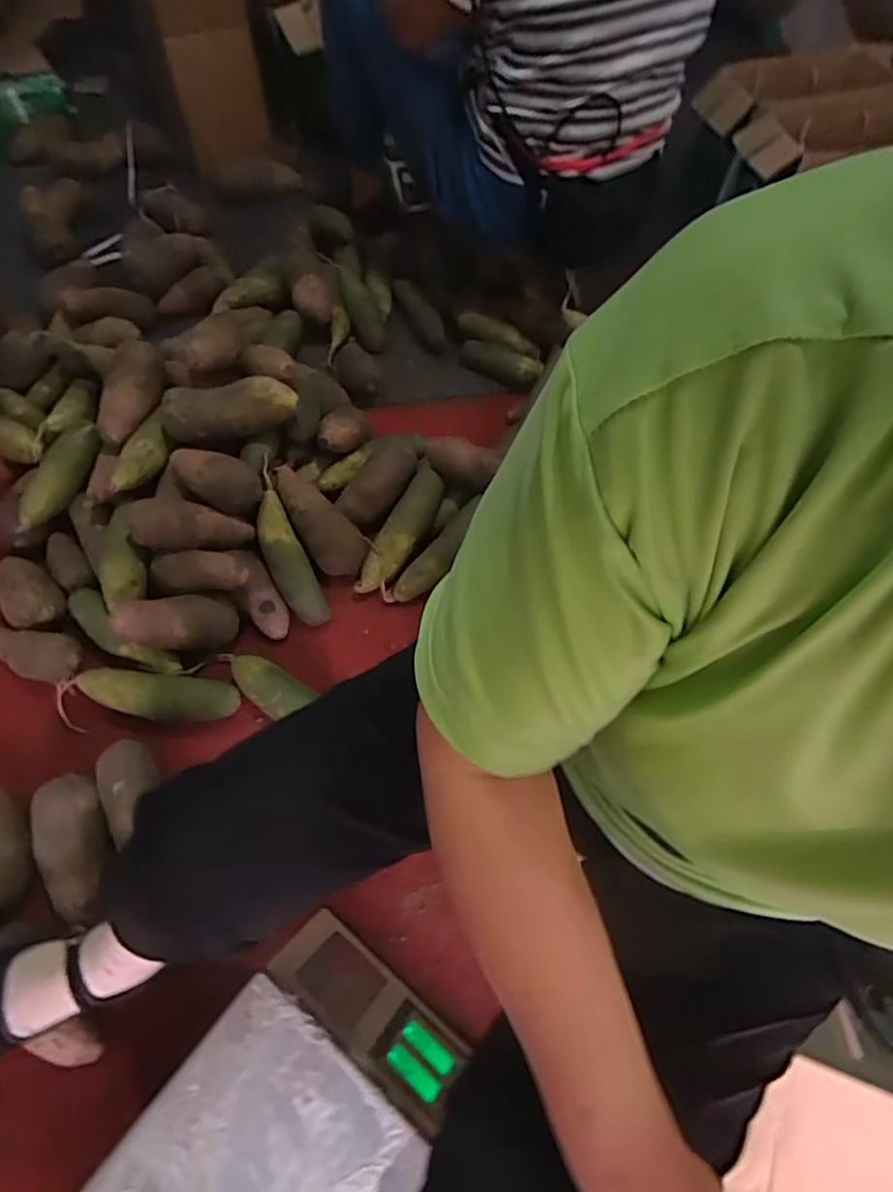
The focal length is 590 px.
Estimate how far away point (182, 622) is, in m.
0.76
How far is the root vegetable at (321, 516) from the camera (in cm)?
89.7
